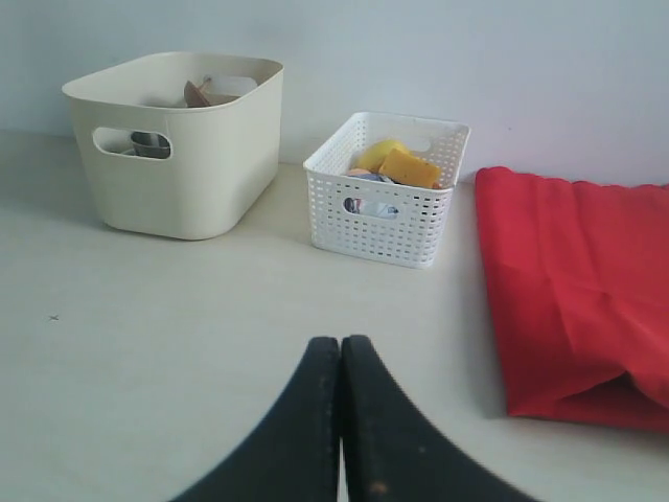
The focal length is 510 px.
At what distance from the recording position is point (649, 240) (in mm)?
546

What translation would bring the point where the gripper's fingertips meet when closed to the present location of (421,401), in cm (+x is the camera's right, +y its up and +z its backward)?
(6.0, -8.5, -23.8)

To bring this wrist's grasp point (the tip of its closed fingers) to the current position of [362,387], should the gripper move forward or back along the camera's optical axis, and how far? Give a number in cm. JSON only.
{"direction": "back", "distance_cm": 2.9}

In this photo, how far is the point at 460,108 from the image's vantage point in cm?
64.9

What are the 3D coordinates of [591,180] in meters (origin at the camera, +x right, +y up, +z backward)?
(0.328, 0.063, -0.660)

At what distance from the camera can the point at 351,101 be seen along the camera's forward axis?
2.218 ft

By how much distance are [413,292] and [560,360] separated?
0.478ft

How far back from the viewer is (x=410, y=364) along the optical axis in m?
0.389

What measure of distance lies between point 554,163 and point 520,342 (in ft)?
1.160

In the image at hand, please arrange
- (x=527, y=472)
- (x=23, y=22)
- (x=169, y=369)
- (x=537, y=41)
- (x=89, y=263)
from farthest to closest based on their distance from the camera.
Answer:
(x=23, y=22)
(x=537, y=41)
(x=89, y=263)
(x=169, y=369)
(x=527, y=472)

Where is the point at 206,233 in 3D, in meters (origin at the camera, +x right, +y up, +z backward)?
(-0.131, -0.004, -0.536)

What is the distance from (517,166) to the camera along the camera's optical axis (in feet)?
2.203

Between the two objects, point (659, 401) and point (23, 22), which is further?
point (23, 22)

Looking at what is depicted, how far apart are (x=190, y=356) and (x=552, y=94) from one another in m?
0.501

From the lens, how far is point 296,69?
2.199 ft

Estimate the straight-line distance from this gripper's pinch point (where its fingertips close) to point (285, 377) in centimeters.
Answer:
26.6

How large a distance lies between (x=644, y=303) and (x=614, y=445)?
0.154 metres

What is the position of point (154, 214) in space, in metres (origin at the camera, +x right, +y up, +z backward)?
(-0.181, 0.016, -0.526)

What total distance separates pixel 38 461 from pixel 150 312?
0.471 ft

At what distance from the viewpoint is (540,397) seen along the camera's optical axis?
0.349 meters

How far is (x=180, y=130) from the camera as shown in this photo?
1.530 feet

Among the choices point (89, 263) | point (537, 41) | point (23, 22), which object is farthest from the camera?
point (23, 22)

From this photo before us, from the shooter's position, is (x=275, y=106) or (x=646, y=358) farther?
(x=275, y=106)

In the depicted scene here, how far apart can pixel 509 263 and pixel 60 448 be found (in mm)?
379

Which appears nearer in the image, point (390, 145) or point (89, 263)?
point (89, 263)

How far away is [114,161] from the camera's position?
49.8 cm

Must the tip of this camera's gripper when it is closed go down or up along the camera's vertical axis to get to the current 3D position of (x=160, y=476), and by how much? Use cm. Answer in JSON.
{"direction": "down", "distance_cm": 11.0}
